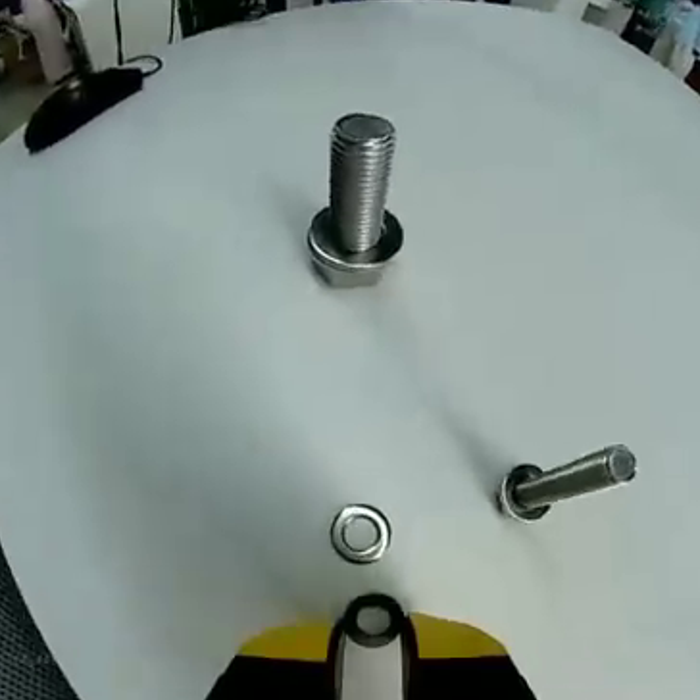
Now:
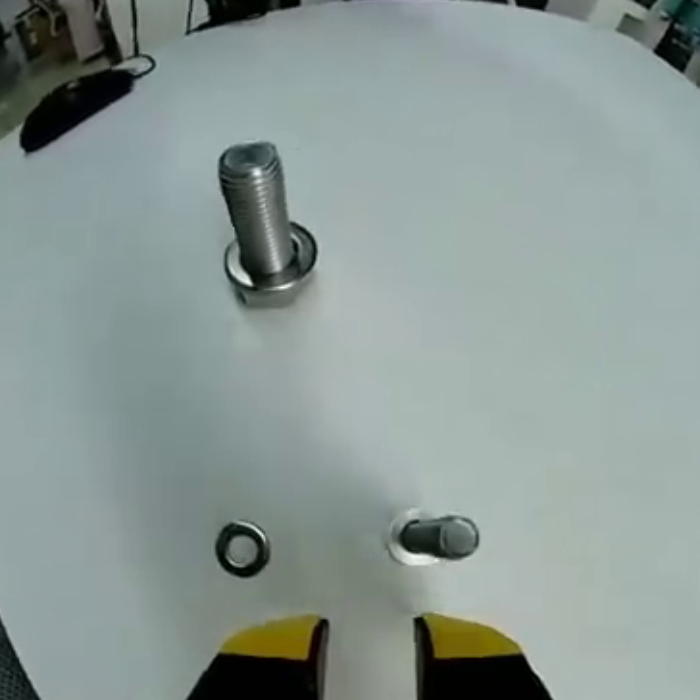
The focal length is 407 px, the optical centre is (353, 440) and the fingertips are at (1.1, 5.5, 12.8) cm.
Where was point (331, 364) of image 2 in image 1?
[425, 342]
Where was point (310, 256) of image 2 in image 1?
[397, 236]
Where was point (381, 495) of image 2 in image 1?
[487, 463]
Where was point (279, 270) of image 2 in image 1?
[368, 248]
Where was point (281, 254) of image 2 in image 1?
[373, 232]
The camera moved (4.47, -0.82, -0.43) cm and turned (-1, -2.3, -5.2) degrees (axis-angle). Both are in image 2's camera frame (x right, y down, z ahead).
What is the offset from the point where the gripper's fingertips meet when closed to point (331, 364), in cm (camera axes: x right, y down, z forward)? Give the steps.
Same point in image 1: (425, 342)
Lens distortion: small
Corrected for the turn = (425, 342) rotated by (1, 2.3, 5.2) degrees = (451, 341)
Parallax in x = 451 - 331 = 120 px
Pixels from centre = 451 - 353 = 98 px
Depth = (focal length × move right - pixels from centre × move ahead) / parallax = (407 × 4.47 - 98 × (-0.43)) / 120 = (1819.29 - (-42.14)) / 120 = 1861.43 / 120 = 15.5 cm
Right of the camera = (x - centre x) × depth / focal length = (331 - 353) × 15.5 / 407 = -0.8 cm
Down from the camera = (y - centre y) × depth / focal length = (364 - 440) × 15.5 / 407 = -2.9 cm
Offset = (right, down, depth) - fingertips = (-0.8, -2.9, 15.5) - (1.1, 5.5, 12.8) = (-1.9, -8.4, 2.7) cm
If I closed now, would that point be between the fingertips? no
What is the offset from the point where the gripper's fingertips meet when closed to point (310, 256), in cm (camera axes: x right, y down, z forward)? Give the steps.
Same point in image 1: (397, 236)
Lens distortion: large, but it has little effect on this depth
Corrected for the turn = (397, 236) rotated by (1, 2.3, 5.2) degrees = (433, 231)
Parallax in x = 433 - 310 = 123 px
Pixels from centre = 433 - 353 = 80 px
Depth = (focal length × move right - pixels from centre × move ahead) / parallax = (407 × 4.47 - 80 × (-0.43)) / 123 = (1819.29 - (-34.4)) / 123 = 1853.69 / 123 = 15.1 cm
Right of the camera ≈ -1.7 cm
Down from the camera ≈ -7.3 cm
Offset = (right, down, depth) - fingertips = (-1.7, -7.3, 15.1) - (1.1, 5.5, 12.8) = (-2.8, -12.8, 2.3) cm
If I closed now, would that point be between the fingertips? no
